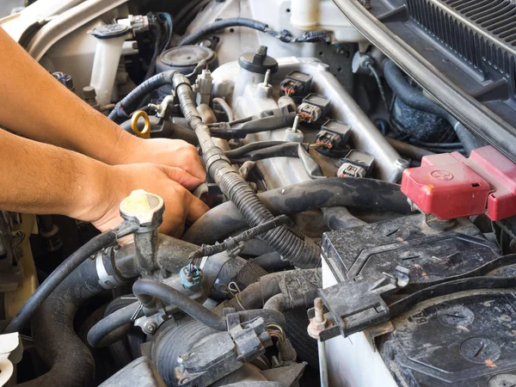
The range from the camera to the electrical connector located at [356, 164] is 114 centimetres.
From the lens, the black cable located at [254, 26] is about 152 centimetres away.
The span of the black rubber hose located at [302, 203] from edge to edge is 3 centimetres.
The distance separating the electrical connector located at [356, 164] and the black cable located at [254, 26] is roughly 49 centimetres.
